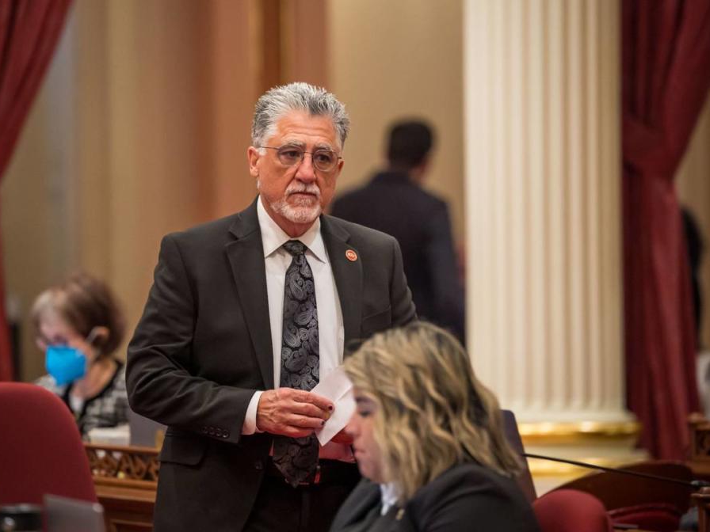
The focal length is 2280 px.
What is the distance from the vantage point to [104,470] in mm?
6863

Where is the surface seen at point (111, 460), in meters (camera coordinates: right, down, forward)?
(-0.73, 0.58, 6.81)

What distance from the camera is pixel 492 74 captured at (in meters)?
8.45

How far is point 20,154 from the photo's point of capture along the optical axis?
42.9 ft

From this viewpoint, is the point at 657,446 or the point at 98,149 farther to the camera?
the point at 98,149

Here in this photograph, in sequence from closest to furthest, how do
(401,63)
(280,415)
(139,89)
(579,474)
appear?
(280,415), (579,474), (139,89), (401,63)

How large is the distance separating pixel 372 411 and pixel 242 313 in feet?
2.84

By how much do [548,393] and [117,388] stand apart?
1.66 metres

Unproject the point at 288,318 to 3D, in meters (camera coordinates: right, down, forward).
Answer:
(-0.14, 0.11, 4.77)

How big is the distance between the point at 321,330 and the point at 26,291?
857 cm

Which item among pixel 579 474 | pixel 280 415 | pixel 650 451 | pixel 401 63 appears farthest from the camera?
pixel 401 63

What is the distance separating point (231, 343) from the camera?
4707 mm

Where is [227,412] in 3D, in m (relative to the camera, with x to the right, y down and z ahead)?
(-0.25, 0.29, 4.54)

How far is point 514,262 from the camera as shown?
8.42m

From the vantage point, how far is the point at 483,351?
8.49m

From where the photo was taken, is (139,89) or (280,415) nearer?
(280,415)

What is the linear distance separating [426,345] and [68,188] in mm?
9050

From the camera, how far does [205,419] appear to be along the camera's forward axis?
456cm

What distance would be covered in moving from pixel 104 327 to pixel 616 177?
2.01 m

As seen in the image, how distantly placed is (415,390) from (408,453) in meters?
0.11

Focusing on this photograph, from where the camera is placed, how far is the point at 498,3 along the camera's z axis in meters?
8.46

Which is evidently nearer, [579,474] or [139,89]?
[579,474]

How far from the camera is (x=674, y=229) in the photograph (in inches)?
393
